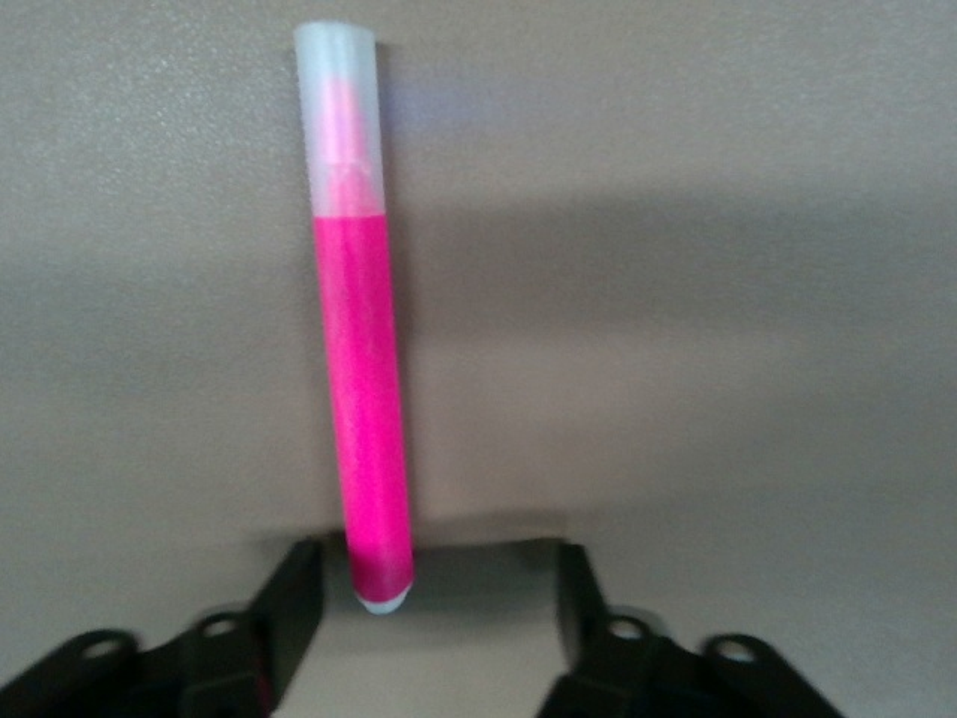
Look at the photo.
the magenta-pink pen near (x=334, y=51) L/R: Left.
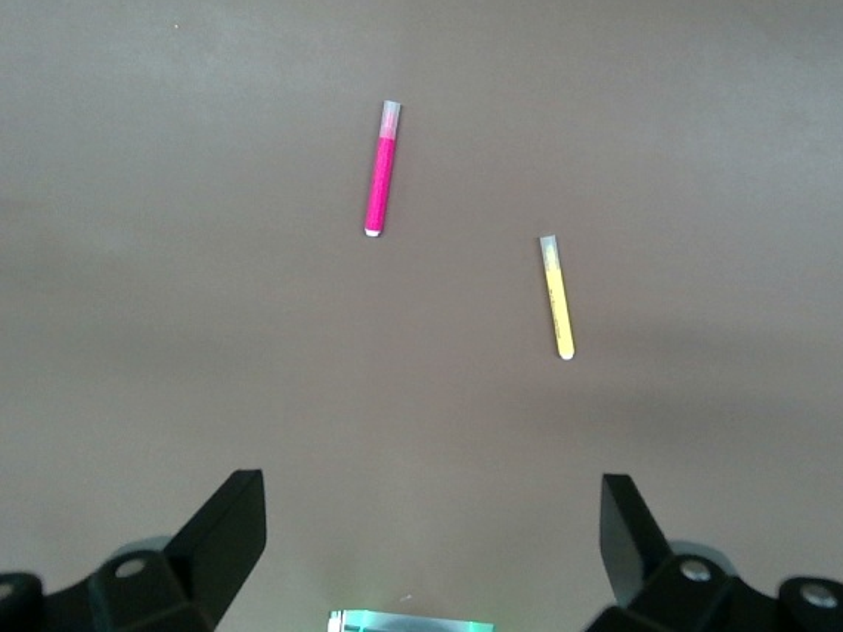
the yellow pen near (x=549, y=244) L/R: Right.
